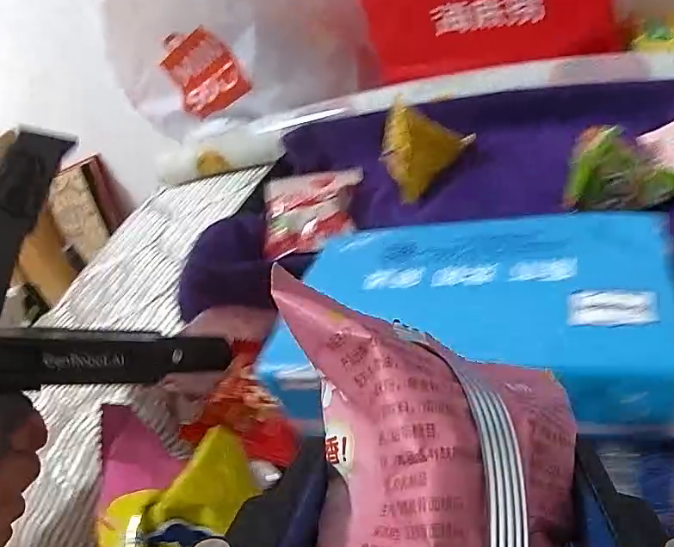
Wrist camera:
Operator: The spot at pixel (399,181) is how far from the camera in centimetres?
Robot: 36.1 centimeters
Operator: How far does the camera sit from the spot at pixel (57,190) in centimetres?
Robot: 87.0 centimeters
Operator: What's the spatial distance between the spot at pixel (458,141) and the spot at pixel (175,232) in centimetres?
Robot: 27.1 centimeters
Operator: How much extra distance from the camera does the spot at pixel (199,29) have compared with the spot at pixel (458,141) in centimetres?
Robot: 8.9 centimeters
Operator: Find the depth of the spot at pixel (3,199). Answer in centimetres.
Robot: 18.9 centimeters
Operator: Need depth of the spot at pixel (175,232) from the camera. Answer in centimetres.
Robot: 48.6 centimeters
